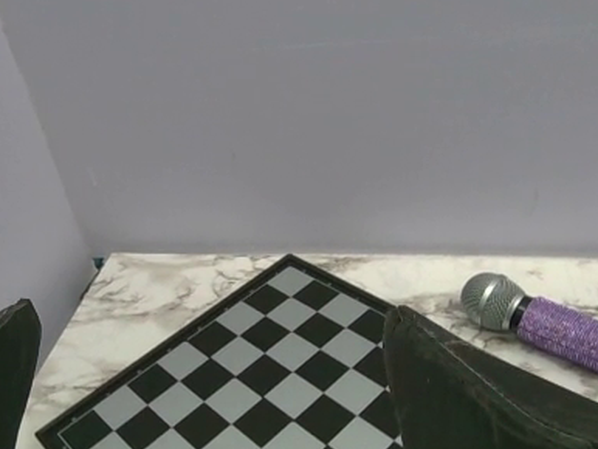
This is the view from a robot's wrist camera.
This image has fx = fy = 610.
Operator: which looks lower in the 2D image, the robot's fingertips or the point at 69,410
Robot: The point at 69,410.
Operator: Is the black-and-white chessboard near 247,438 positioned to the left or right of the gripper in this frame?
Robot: Right.
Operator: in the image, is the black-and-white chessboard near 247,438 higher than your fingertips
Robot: No.
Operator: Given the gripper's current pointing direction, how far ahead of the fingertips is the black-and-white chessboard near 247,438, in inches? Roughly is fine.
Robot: Roughly 4 inches.
